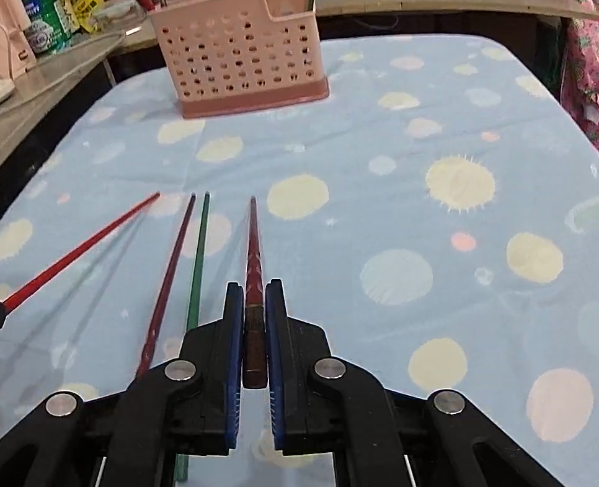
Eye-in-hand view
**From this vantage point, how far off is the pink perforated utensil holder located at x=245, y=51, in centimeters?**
I'd say 38 centimeters.

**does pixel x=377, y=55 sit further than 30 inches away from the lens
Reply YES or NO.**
NO

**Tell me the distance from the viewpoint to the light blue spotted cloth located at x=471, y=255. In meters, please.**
The camera is 0.25 meters from the light blue spotted cloth located at x=471, y=255.

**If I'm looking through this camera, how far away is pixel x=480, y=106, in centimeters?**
Roughly 37 centimeters.

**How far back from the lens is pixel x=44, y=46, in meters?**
Maybe 0.70 meters.

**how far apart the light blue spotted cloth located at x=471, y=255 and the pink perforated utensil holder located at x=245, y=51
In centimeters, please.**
Approximately 31 centimeters.

